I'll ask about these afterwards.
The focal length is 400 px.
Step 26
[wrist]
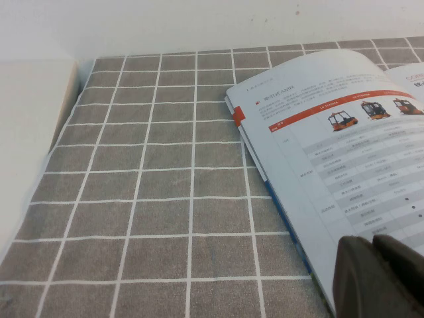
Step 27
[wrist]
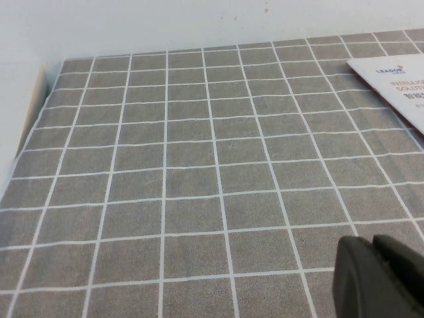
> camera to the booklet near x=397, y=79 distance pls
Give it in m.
0.485
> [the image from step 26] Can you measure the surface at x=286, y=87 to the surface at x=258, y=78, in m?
0.044
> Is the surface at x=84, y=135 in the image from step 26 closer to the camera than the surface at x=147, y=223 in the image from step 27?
No
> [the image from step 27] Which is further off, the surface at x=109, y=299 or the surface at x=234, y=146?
surface at x=234, y=146
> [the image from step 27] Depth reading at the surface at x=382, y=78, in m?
0.485
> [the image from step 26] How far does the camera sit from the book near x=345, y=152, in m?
0.341
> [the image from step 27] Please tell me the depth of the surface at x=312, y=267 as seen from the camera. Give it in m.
0.288
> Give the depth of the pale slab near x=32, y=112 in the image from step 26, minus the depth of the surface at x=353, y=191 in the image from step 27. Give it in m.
0.120
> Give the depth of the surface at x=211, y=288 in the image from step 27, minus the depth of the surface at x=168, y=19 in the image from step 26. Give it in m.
-0.264
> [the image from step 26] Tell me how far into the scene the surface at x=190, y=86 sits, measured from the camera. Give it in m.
0.504
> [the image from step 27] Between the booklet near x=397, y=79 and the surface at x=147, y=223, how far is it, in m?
0.353
